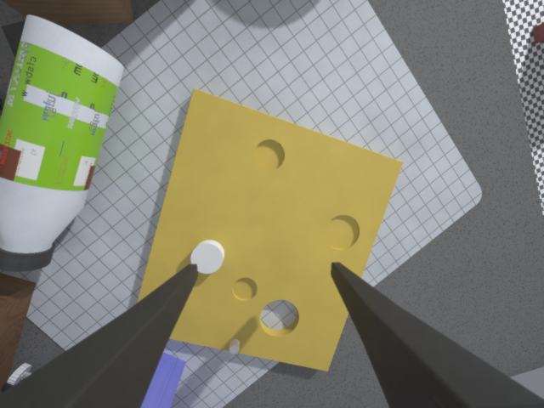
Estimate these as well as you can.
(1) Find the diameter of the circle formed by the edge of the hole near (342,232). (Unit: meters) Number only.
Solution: 0.032
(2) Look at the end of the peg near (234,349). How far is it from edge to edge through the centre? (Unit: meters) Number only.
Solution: 0.008
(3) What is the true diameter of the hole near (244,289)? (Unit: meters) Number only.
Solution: 0.022
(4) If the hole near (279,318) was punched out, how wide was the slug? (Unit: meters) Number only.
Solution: 0.037
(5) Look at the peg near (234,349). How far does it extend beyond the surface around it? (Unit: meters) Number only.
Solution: 0.008
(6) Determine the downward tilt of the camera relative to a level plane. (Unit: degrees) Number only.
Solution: 81
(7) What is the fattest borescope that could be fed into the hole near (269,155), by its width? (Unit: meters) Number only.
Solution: 0.026
